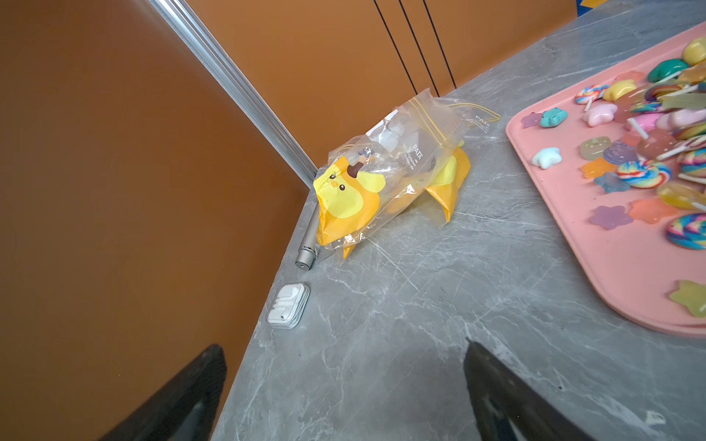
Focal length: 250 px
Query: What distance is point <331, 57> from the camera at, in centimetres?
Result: 52.4 centimeters.
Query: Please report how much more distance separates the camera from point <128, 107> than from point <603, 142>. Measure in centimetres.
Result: 14.5 centimeters.
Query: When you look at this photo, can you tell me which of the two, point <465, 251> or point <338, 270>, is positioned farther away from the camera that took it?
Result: Point <338, 270>.
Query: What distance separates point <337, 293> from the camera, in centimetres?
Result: 32.2 centimeters.
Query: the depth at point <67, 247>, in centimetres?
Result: 27.6 centimeters.
